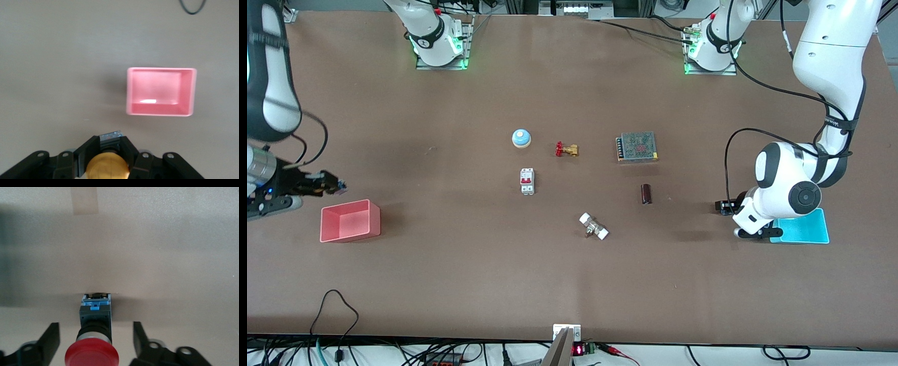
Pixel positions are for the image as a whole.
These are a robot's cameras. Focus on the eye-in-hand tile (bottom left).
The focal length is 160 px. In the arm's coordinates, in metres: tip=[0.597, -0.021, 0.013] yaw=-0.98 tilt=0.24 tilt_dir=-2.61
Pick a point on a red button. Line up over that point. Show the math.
Red button: pixel (92, 355)
Going straight down, the gripper lands at: (98, 314)
Offset right in the image ≈ 0.001 m
Offset up in the image ≈ 0.021 m, after correcting for the viewing angle (in raw pixels, the point is below the landing spot)
Image right, in the arm's axes = (cos(yaw), sin(yaw)) = (cos(-0.98), sin(-0.98)) = (0.557, -0.830)
Image up, in the arm's axes = (-sin(yaw), cos(yaw)) = (0.830, 0.557)
Move = offset right × image right + offset up × image up = 0.001 × (0.557, -0.830) + 0.021 × (0.830, 0.557) = (0.018, 0.011) m
New position = tip + move = (0.597, -0.021) + (0.018, 0.011) = (0.615, -0.010) m
Length of the move = √(0.018² + 0.011²) = 0.021 m
Lined up before moving (within 0.02 m)? 0.021 ≥ 0.02, so no
